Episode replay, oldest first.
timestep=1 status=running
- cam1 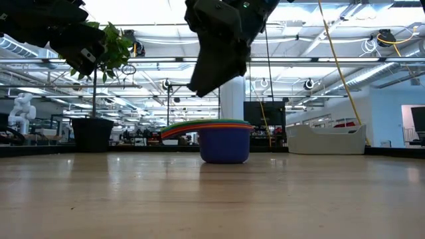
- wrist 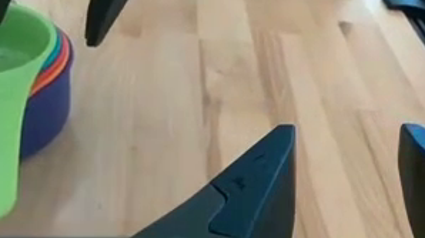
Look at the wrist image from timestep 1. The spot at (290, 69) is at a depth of 39 centimeters.
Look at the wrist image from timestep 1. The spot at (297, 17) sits 45 centimeters from the camera.
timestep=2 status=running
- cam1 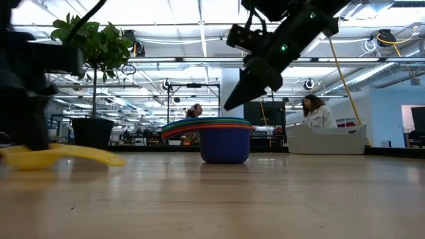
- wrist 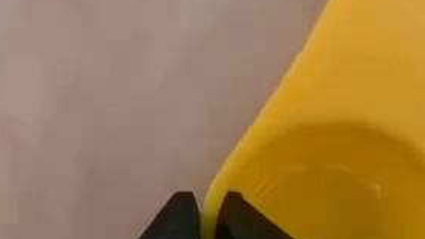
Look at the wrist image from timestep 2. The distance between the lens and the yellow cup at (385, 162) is 11 centimeters.
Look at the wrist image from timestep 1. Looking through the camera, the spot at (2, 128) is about 23 centimeters away.
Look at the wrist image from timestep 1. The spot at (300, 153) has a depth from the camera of 32 centimeters.
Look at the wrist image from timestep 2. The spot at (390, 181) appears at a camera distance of 12 centimeters.
